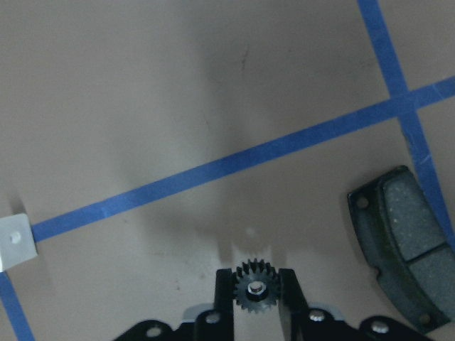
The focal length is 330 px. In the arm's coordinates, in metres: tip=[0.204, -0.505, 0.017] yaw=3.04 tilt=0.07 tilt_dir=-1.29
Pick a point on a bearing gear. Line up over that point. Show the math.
Bearing gear: at (257, 288)
Spot straight below the gripper: (254, 289)
Error right in the image ≈ 0.001 m
Error up in the image ≈ 0.003 m
Image right, in the arm's axes = (cos(yaw), sin(yaw)) = (cos(3.04), sin(3.04)) = (-0.995, 0.101)
Image up, in the arm's axes = (-sin(yaw), cos(yaw)) = (-0.101, -0.995)
Move = error right × image right + error up × image up = 0.001 × (-0.995, 0.101) + 0.003 × (-0.101, -0.995) = (-0.001, -0.003) m
Target = tip + move = (0.204, -0.505) + (-0.001, -0.003) = (0.203, -0.508) m
Length of the move = √((-0.001)² + (-0.003)²) = 0.003 m
Already lined up (within 0.02 m)? 0.003 < 0.02, so yes
